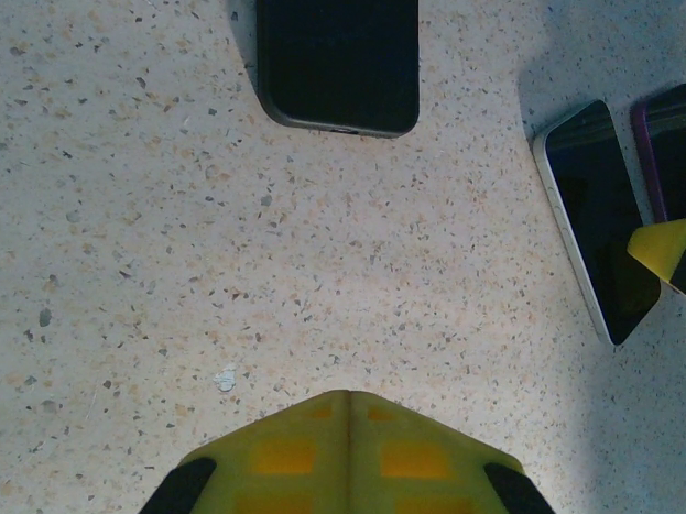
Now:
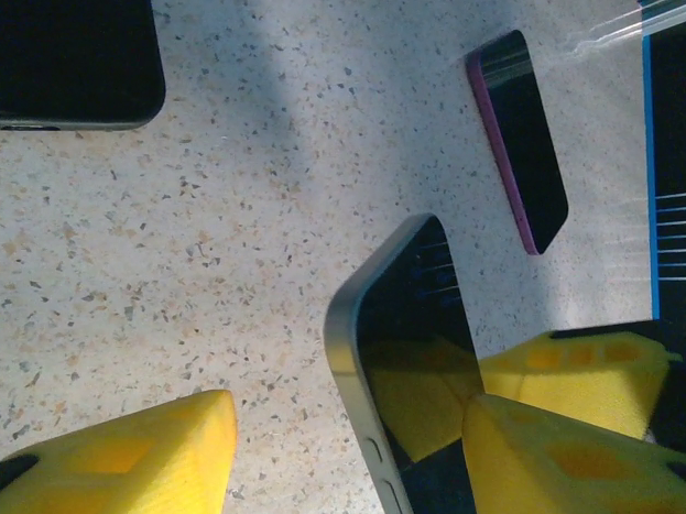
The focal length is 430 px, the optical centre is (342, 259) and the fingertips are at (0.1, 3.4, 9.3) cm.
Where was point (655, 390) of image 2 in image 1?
out of view
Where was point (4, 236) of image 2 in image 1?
[318, 195]
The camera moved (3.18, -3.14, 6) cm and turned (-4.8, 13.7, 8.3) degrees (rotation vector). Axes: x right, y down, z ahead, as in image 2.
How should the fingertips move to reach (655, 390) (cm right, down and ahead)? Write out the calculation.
In image 1: out of view, so can't triangulate
Estimated depth ≈ 13.4 cm
Right of the camera = (x - centre x) × depth / focal length = (655 - 342) × 13.4 / 430 = 9.8 cm
Down from the camera = (y - centre y) × depth / focal length = (390 - 259) × 13.4 / 430 = 4.1 cm
From the fingertips = (right, down, depth) - fingertips = (9.8, 4.1, 13.4) - (0.1, 3.4, 9.3) = (9.7, 0.7, 4.1) cm
Is that point where the fingertips would close? no
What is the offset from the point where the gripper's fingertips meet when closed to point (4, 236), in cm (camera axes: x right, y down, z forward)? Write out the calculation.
In image 1: (318, 195)
Lens distortion: small
Without the rotation = (318, 195) rotated by (4.8, -13.7, -8.3) degrees = (198, 166)
Shift in x = 198 - 4 = 194 px
Pixels from centre = 198 - 342 = -144 px
Depth = (focal length × move right - pixels from centre × move ahead) / shift = (430 × 3.18 - (-144) × 6) / 194 = (1367.4 - (-864)) / 194 = 2231.4 / 194 = 11.5 cm
Right of the camera ≈ -9.2 cm
Down from the camera ≈ -0.6 cm
From the fingertips = (right, down, depth) - fingertips = (-9.2, -0.6, 11.5) - (0.1, 3.4, 9.3) = (-9.3, -4.0, 2.2) cm
Is that point where the fingertips would close? no
